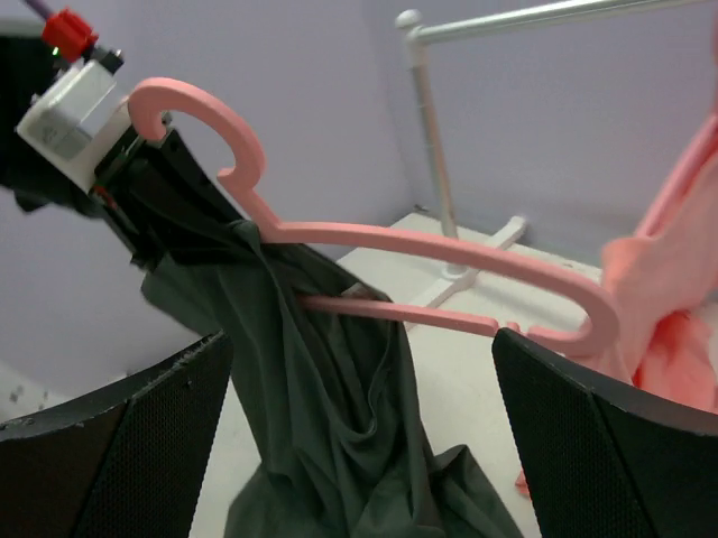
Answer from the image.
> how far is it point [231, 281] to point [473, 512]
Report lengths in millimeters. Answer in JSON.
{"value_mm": 320}
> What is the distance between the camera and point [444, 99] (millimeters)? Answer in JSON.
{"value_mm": 838}
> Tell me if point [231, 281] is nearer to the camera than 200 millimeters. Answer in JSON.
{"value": false}
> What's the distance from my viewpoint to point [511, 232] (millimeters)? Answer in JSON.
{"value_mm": 820}
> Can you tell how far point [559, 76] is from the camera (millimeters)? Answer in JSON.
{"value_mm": 633}
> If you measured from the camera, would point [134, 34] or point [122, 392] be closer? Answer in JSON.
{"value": "point [122, 392]"}
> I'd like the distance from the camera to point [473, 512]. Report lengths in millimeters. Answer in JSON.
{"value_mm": 427}
